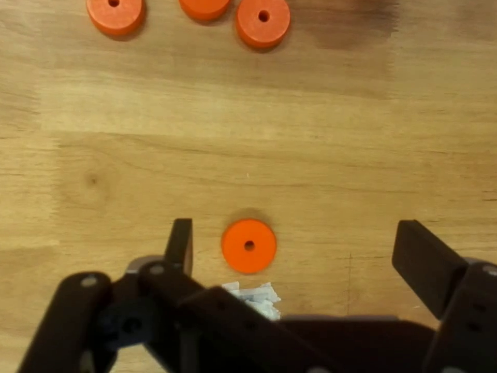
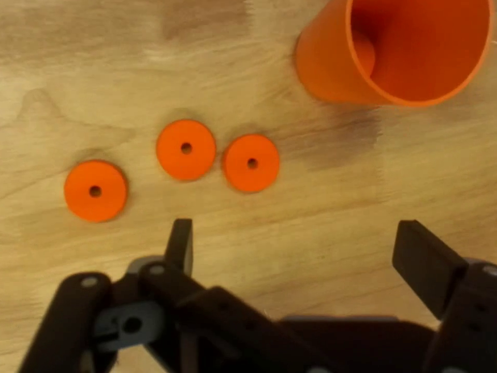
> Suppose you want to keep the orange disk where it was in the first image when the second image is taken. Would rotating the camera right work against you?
yes
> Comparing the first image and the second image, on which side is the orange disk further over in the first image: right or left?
right
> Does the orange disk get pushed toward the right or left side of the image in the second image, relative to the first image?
left
